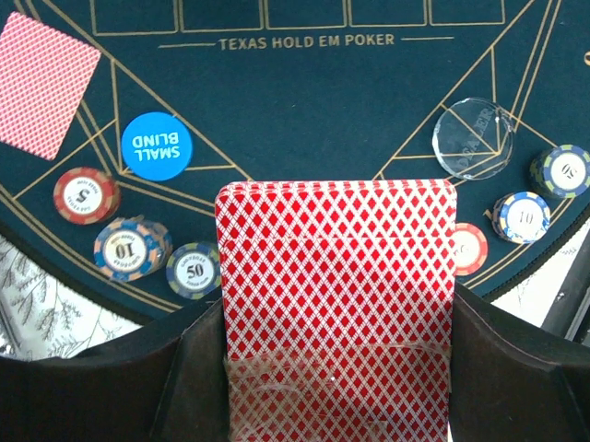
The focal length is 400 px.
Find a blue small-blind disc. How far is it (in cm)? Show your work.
Location: (155, 138)
Endpoints: (122, 146), (192, 146)
Apparent size = 192 − 122 = 70 px
Physical size ≈ 5.1 cm
Distance = focal length × physical size ÷ apparent size = 400 × 5.1 ÷ 70 = 29.1 cm
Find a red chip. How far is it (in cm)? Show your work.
Location: (470, 239)
Endpoints: (469, 224), (473, 273)
Apparent size = √((473 − 469)² + (273 − 224)²) = 49 px
Physical size ≈ 3.7 cm
Distance = focal length × physical size ÷ apparent size = 400 × 3.7 ÷ 49 = 30.2 cm
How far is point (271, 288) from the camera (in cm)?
10.6
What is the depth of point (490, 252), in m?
0.318
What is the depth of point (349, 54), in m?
0.303
